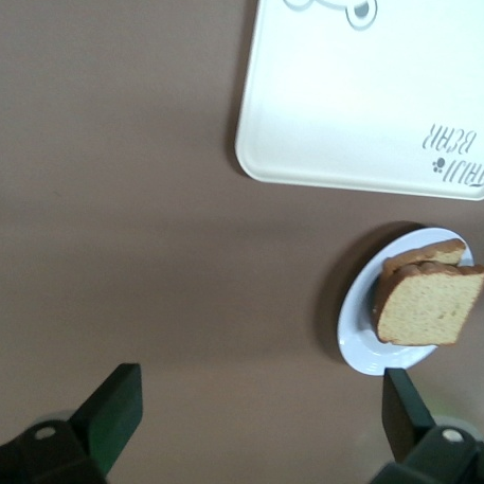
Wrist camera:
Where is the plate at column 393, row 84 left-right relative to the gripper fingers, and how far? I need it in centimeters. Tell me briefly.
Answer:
Best guess: 11.9 cm right.
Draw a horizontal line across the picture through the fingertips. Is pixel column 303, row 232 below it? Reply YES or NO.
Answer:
NO.
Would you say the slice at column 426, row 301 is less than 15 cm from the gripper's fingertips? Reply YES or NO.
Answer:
NO
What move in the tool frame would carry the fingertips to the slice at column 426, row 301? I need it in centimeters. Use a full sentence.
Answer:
The gripper should go 17.2 cm right, 4.5 cm down and 31.8 cm forward.
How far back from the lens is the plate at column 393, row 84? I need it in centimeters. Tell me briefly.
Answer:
Around 43.0 cm.
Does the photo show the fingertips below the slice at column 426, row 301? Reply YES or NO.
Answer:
YES.
